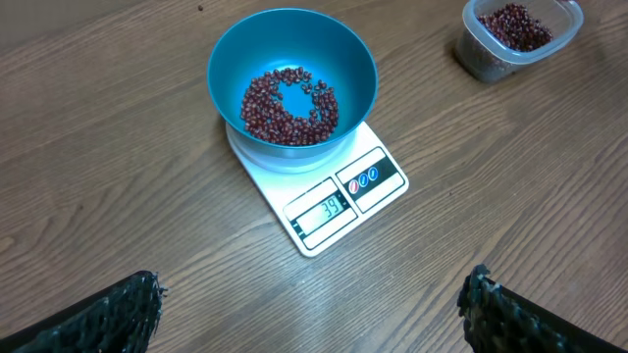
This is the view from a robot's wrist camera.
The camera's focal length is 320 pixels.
> Is the distance from the camera to the point at (402, 63) greater than the distance to the point at (532, 252)?
A) No B) Yes
B
> Could you work out the distance between the point at (252, 45) and the point at (532, 252)?
A) 40.5 centimeters B) 22.4 centimeters
A
> How far into the scene is the point at (290, 87), counting from the camera?
A) 25.0 centimeters B) 16.5 centimeters C) 37.7 centimeters
C
> Find the depth of the point at (252, 45).
A) 35.1 centimeters B) 18.1 centimeters C) 132.2 centimeters D) 68.1 centimeters
A
> Determine the distance from the point at (402, 63) to the point at (290, 87).
A) 30.2 centimeters B) 11.6 centimeters C) 18.7 centimeters D) 48.7 centimeters
C
